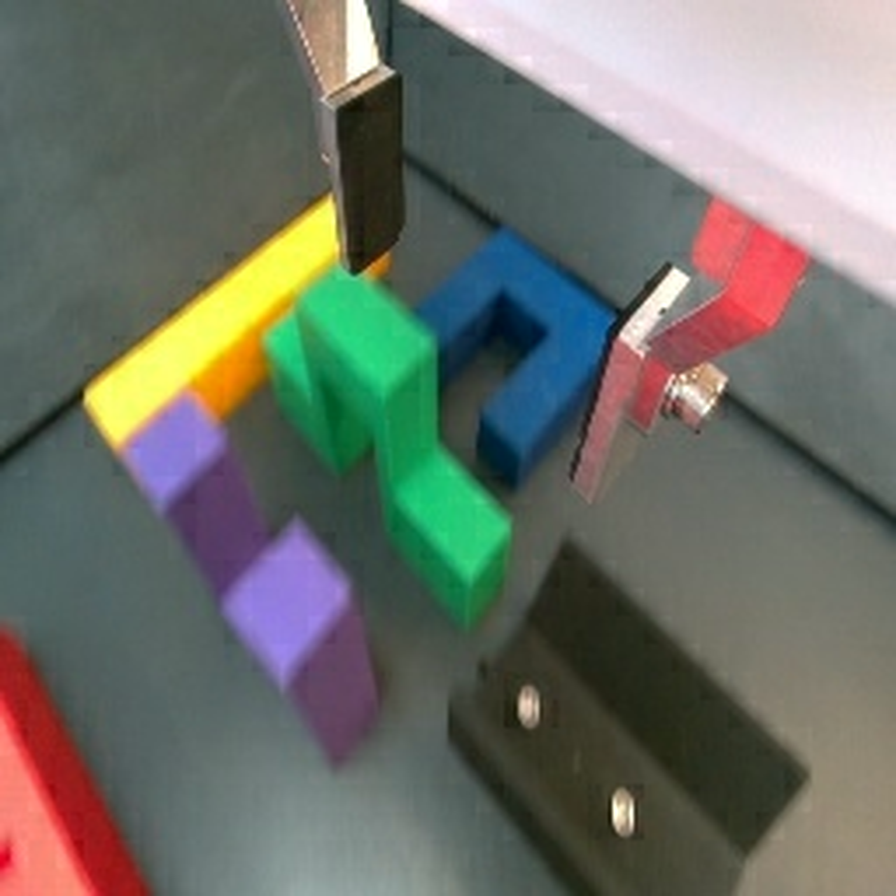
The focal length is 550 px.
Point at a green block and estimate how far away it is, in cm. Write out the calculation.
Position in the image: (442, 523)
Endpoints: (417, 572), (492, 498)
Span in the image = sqrt((492 - 417)^2 + (572 - 498)^2) = 105 px
Physical span: about 5.1 cm
Depth = focal length * physical span / span in the image = 550 * 5.1 / 105 = 26.7 cm
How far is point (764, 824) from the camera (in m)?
0.223
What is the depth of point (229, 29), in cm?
37.7
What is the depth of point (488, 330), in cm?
35.6
